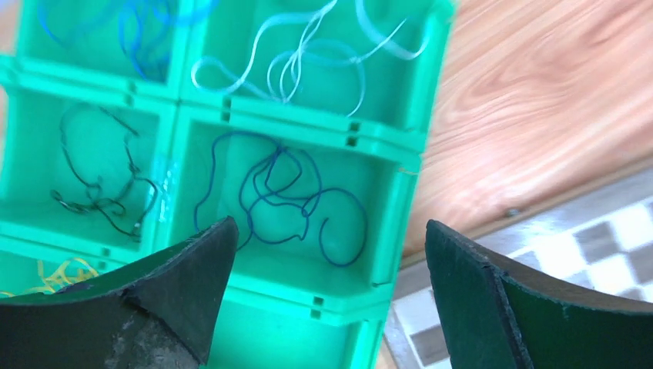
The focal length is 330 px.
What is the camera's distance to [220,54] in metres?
0.253

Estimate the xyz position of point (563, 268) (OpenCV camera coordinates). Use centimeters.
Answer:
(18.8, 6.6, 26.8)

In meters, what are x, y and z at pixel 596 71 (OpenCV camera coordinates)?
(0.225, -0.099, 0.280)

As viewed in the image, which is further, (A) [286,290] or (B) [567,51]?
(B) [567,51]

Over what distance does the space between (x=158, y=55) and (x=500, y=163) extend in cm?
32.5

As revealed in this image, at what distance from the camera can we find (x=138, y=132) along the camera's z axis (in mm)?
310

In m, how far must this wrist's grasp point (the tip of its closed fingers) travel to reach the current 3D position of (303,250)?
0.164

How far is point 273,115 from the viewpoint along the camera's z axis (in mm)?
225

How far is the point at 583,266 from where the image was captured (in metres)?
0.266

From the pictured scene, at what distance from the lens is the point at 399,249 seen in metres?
0.267

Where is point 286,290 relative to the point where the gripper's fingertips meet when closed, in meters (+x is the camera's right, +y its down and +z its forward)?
(-0.031, 0.055, 0.082)

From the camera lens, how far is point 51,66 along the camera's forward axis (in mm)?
236

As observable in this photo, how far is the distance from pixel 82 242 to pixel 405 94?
0.876 ft

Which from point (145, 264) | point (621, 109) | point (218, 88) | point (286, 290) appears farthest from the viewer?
point (621, 109)

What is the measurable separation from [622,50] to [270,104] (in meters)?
0.297

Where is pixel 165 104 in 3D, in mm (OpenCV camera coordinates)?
(-116, -58, 230)

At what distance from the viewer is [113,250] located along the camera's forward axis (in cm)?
24.0

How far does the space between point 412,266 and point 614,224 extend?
0.163 meters

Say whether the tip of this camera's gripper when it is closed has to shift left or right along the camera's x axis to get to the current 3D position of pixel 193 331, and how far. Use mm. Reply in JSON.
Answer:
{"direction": "left", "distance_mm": 42}

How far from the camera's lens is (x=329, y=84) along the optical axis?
0.969 feet

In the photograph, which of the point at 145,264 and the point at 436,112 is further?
the point at 436,112

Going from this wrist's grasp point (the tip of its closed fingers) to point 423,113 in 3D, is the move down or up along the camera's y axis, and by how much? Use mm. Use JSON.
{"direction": "up", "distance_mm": 75}

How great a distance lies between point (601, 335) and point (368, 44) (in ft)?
0.921

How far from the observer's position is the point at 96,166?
0.316m

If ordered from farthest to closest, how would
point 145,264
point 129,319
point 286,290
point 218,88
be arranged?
point 218,88 → point 286,290 → point 145,264 → point 129,319

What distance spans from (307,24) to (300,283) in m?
0.213
